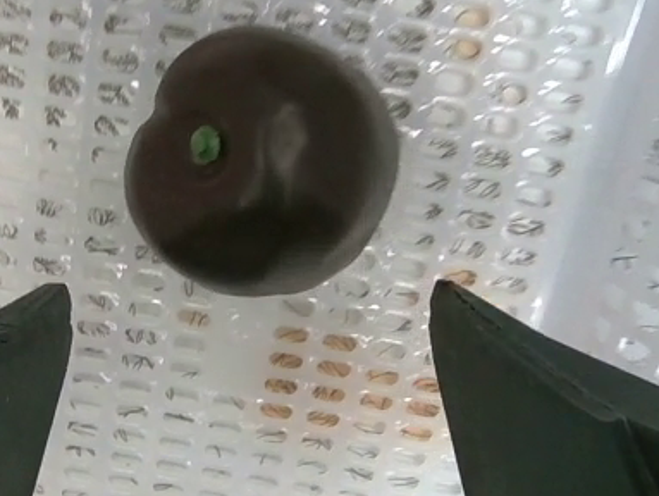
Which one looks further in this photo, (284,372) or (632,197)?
(284,372)

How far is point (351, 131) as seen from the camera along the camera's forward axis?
14.6cm

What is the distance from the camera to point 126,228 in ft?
0.67

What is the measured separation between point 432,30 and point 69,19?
10.3 cm

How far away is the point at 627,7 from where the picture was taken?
0.19m

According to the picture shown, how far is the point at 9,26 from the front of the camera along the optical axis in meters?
0.18

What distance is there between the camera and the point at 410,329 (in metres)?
0.22

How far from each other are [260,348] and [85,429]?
6.8 centimetres

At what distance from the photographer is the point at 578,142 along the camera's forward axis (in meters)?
0.20

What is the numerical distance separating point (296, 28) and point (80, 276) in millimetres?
101

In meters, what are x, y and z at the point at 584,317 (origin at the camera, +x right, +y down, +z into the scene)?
(0.075, 0.021, 0.211)

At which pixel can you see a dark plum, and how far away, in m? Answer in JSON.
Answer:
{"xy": [258, 159], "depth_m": 0.136}

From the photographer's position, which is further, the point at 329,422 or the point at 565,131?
the point at 329,422

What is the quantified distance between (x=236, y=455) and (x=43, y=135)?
0.12m

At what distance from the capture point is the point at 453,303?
13.8 cm

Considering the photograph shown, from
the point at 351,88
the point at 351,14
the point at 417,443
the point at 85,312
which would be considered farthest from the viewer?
the point at 417,443

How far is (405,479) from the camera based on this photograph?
0.24 metres

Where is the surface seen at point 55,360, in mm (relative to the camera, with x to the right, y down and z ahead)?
(-56, 23, 135)
